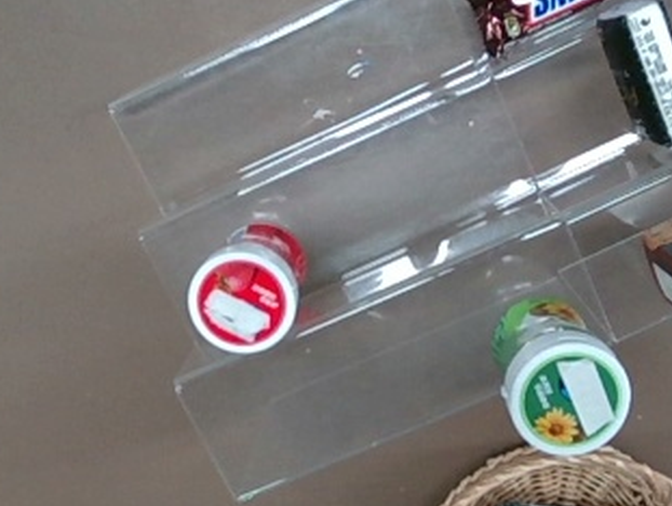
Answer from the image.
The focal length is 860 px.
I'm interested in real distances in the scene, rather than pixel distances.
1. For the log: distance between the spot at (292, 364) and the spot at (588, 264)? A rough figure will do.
It's about 19cm.
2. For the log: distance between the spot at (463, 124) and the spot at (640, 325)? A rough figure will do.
It's about 17cm.
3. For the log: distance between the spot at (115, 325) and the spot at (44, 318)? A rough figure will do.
It's about 5cm.
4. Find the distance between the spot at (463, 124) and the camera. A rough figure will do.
56cm, roughly.
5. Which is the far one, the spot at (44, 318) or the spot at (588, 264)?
I'd go with the spot at (44, 318).
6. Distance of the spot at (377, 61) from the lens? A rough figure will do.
55cm, roughly.
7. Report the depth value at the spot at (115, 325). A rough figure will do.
61cm from the camera.
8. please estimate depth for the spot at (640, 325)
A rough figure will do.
It's about 50cm away.
